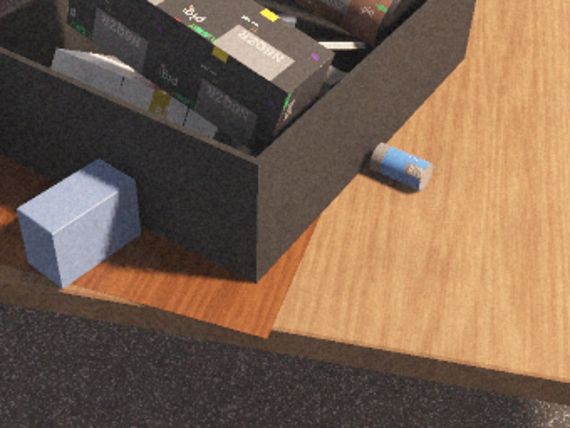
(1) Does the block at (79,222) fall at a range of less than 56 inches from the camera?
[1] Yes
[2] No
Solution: 1
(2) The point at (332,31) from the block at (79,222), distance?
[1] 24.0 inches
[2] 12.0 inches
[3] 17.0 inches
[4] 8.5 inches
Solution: 3
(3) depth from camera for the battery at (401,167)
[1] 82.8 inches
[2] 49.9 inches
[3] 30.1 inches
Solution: 3
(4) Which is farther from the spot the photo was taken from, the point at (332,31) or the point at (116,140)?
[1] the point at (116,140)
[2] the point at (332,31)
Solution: 2
